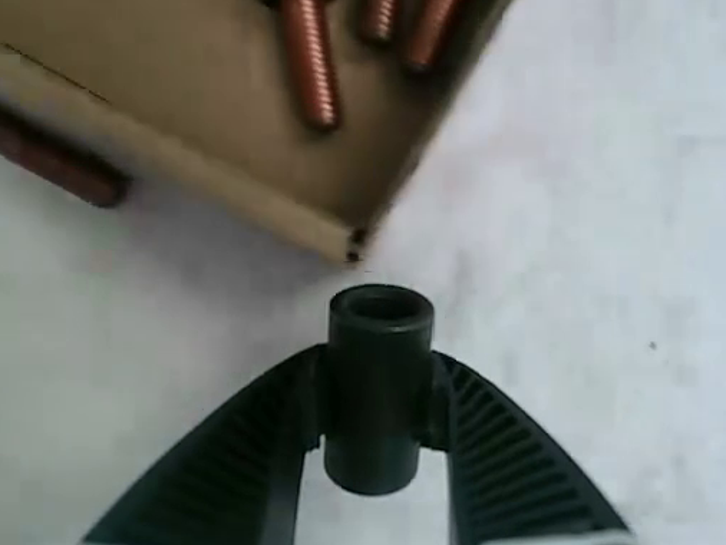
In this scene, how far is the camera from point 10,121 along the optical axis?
0.508ft

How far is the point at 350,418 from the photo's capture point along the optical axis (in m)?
0.12

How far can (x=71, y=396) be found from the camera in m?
0.16

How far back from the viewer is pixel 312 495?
6.09 inches

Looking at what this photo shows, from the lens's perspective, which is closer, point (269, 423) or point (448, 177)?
point (269, 423)

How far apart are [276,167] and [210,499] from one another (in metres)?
0.09

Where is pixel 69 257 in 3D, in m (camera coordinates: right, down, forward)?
(-0.071, -0.004, 0.160)

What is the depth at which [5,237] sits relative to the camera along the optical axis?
162 mm

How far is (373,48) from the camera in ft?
0.51

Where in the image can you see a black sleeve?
(380, 323)

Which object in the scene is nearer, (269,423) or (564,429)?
(269,423)

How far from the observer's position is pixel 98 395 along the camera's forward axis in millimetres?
159

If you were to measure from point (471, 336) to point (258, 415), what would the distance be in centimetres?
6.3

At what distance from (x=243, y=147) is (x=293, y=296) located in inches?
1.50

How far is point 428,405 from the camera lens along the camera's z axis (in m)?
0.12

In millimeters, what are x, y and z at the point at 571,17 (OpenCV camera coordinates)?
(48, -59, 150)

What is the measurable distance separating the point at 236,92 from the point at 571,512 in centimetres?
11.9
